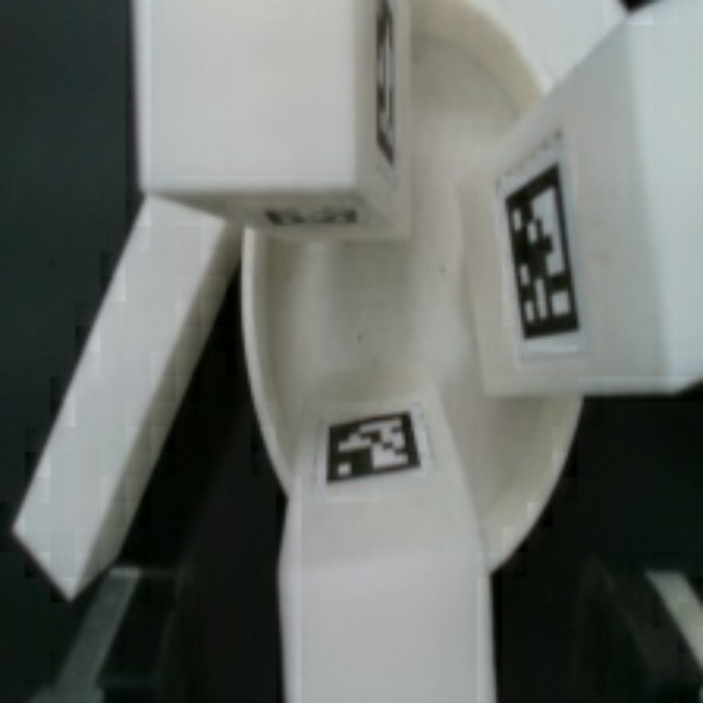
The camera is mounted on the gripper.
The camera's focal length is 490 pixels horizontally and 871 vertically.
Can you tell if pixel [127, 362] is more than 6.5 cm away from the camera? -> Yes.
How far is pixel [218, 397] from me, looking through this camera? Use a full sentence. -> Looking through the camera, pixel [218, 397] is about 17.3 cm away.
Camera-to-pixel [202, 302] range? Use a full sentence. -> The range from the camera to pixel [202, 302] is 14.8 cm.
